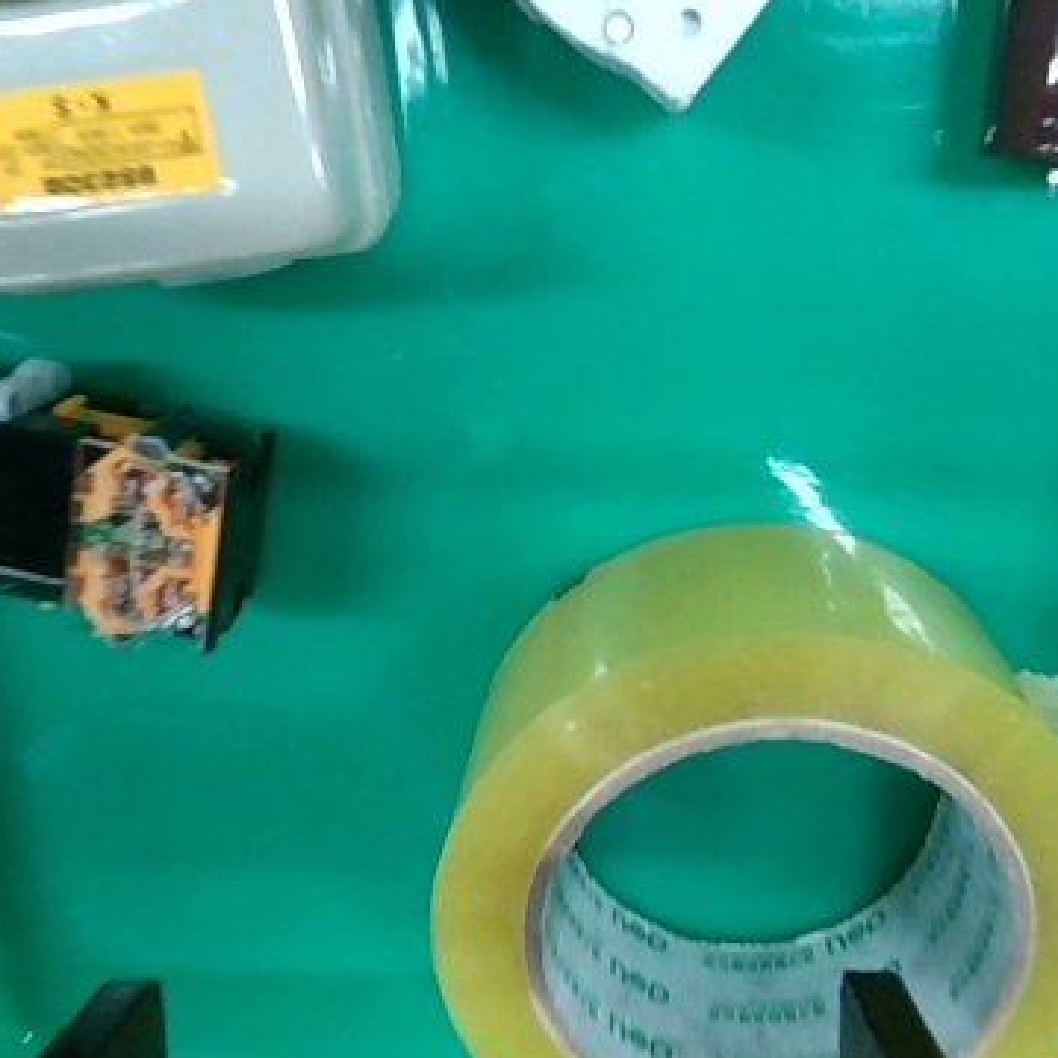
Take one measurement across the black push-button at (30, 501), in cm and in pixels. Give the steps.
True span ≈ 3.4 cm
Edge pixels: (3, 591), (65, 391)
Span in pixels = sqrt((65 - 3)^2 + (591 - 391)^2) = 209 px
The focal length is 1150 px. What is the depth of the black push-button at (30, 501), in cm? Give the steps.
Depth = focal length * true span / span in pixels = 1150 * 3.4 / 209 = 18.7 cm
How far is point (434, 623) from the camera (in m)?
0.21
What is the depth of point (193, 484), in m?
0.18
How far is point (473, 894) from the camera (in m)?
0.18
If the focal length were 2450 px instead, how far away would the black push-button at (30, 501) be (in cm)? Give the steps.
Depth = focal length * true span / span in pixels = 2450 * 3.4 / 209 = 39.9 cm
